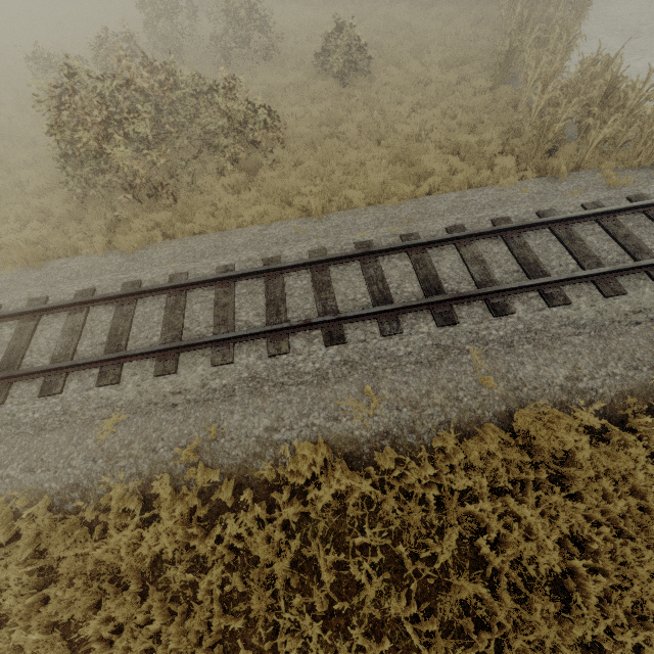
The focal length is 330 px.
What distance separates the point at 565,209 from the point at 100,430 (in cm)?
1036

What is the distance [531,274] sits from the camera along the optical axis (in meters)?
6.35

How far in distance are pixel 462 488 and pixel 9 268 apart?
11143 millimetres

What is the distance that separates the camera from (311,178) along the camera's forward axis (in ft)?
31.6

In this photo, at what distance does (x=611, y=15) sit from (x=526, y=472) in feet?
74.5

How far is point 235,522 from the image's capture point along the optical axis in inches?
201

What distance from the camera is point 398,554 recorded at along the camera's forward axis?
451 cm

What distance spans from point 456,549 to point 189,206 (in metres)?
9.67

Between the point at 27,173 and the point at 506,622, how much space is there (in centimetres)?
1636

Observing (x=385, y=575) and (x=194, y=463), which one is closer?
(x=385, y=575)

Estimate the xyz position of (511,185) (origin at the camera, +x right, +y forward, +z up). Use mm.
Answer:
(4654, 8250, 3571)

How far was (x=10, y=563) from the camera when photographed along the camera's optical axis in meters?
4.83

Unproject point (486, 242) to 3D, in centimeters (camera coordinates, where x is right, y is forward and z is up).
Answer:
(342, 699, 180)

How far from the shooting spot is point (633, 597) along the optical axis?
425 centimetres

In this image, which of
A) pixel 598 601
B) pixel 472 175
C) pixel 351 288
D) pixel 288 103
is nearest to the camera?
pixel 598 601

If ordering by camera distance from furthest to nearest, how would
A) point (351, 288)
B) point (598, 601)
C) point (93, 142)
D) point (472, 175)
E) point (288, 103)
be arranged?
1. point (288, 103)
2. point (472, 175)
3. point (93, 142)
4. point (351, 288)
5. point (598, 601)

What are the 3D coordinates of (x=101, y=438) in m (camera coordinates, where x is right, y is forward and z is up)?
(-3.72, 5.40, -1.85)

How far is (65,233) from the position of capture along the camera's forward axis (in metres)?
9.48

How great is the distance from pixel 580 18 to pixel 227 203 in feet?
51.3

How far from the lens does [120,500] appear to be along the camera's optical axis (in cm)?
511

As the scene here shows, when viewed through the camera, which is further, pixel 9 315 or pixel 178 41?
pixel 178 41

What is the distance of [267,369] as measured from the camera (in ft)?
19.0

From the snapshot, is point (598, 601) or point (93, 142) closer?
point (598, 601)
